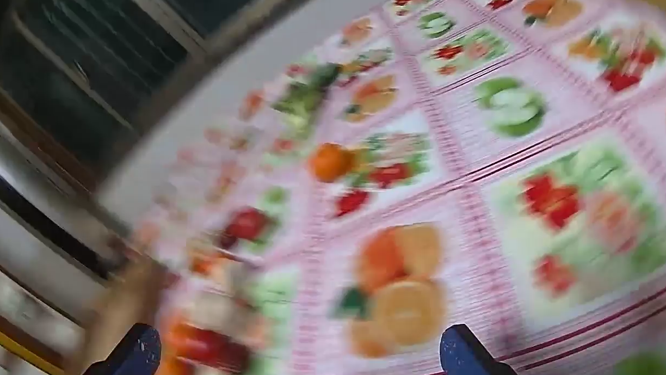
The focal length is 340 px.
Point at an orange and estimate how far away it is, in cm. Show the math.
Position in the image: (331, 160)
Edge pixels: (315, 177), (344, 148)
Span in pixels = √((344 − 315)² + (177 − 148)²) = 41 px
Actual span ≈ 3.8 cm
Distance from the camera = focal length × actual span ÷ span in pixels = 340 × 3.8 ÷ 41 = 31.5 cm
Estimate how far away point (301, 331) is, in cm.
22.5
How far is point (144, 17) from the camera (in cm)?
129.5
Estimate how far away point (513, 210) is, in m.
0.161
